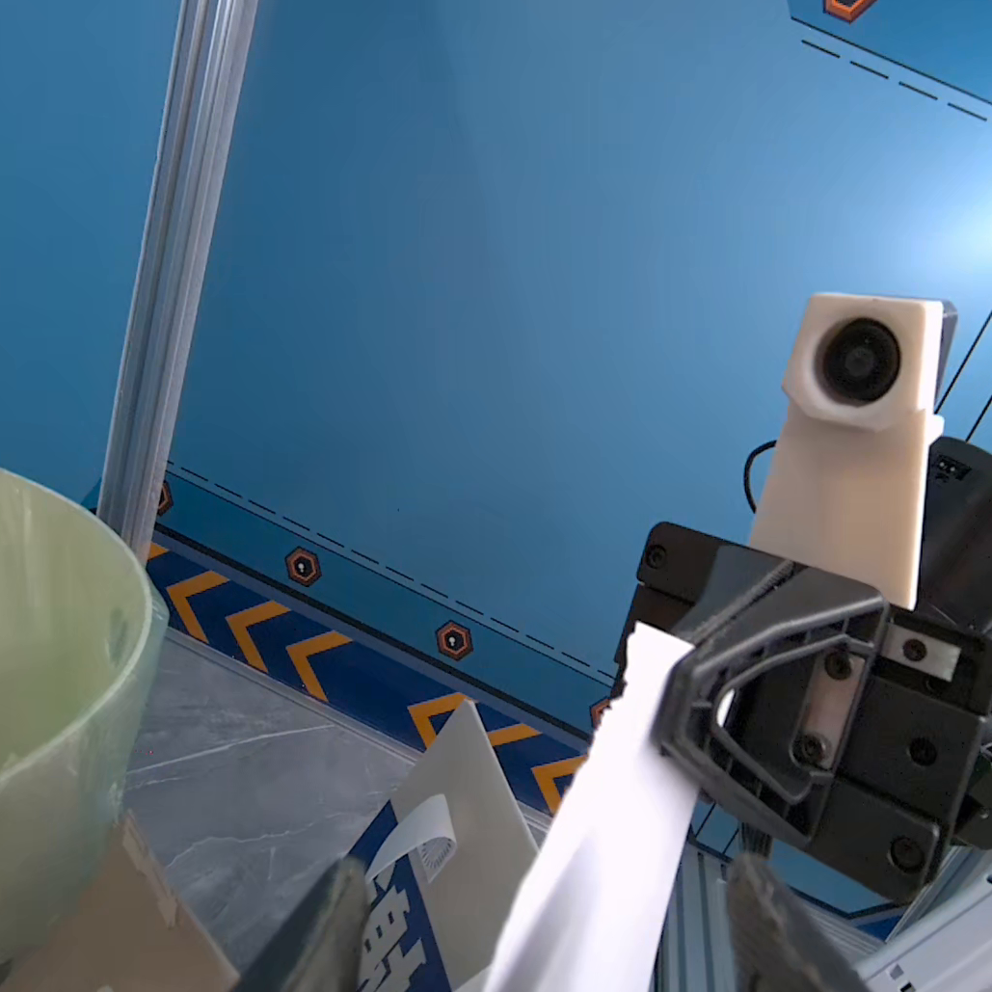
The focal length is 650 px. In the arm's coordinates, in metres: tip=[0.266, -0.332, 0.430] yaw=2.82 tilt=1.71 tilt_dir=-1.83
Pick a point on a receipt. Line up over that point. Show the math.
Receipt: at (599, 861)
Where the gripper would land: (516, 969)
Gap right in the image ≈ 0.012 m
Gap up in the image ≈ 0.018 m
Image right, in the arm's axes = (cos(yaw), sin(yaw)) = (cos(2.82), sin(2.82)) = (-0.949, 0.316)
Image up, in the arm's axes = (-sin(yaw), cos(yaw)) = (-0.316, -0.949)
Move = gap right * image right + gap up * image up = 0.012 * (-0.949, 0.316) + 0.018 * (-0.316, -0.949) = (-0.017, -0.013) m
Target = tip + move = (0.266, -0.332) + (-0.017, -0.013) = (0.249, -0.345) m
Length of the move = sqrt((-0.017)^2 + (-0.013)^2) = 0.021 m
Lined up before the move (within 0.02 m)? 0.021 >= 0.02, so no
